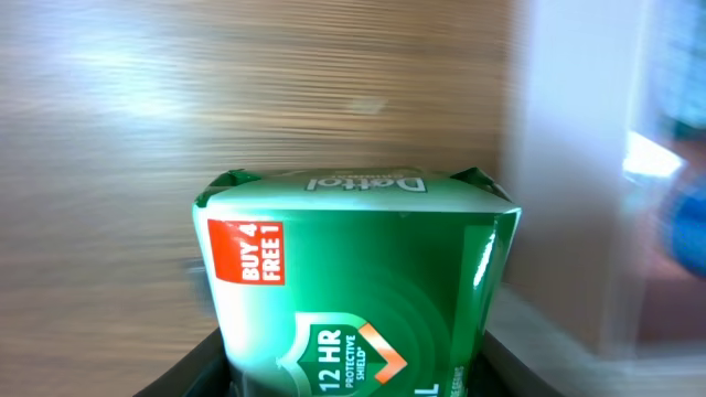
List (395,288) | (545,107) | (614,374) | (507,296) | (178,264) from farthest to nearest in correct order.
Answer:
(614,374)
(507,296)
(178,264)
(545,107)
(395,288)

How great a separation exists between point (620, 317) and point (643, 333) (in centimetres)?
2.5

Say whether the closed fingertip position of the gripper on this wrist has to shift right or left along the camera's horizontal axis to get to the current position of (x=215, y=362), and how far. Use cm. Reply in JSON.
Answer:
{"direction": "left", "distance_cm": 2.5}

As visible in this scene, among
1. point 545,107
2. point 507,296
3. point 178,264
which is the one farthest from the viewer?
point 507,296

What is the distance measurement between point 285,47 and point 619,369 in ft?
1.060

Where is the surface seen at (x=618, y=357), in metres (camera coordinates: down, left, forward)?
(0.117, -0.196, 0.261)

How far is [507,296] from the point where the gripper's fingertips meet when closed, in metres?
0.183

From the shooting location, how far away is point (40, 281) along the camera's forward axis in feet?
0.679

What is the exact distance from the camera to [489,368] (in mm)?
64

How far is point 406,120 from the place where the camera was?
21.4 cm

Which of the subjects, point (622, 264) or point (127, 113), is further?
point (622, 264)

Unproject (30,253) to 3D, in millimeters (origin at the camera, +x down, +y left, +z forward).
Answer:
(31, 186, 204)

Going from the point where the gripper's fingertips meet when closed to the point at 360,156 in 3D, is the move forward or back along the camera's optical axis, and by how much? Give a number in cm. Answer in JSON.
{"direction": "forward", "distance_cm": 11.9}

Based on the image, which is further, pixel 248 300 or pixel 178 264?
pixel 178 264

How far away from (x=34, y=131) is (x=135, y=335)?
0.130 metres

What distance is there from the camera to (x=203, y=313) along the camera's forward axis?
221 millimetres

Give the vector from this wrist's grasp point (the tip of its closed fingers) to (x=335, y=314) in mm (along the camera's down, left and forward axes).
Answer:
(-14, 2, -33)

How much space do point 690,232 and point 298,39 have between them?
264 millimetres

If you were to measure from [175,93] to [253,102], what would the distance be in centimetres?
4.2

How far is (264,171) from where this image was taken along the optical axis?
8.28 inches

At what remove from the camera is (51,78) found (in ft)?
0.622

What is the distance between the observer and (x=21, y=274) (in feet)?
0.673

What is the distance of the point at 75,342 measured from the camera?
216 mm

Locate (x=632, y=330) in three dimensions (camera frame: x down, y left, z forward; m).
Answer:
(0.095, -0.204, 0.258)

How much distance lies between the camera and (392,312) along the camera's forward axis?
62 mm

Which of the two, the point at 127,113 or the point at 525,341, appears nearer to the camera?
the point at 127,113

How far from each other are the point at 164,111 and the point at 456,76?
6.63 inches
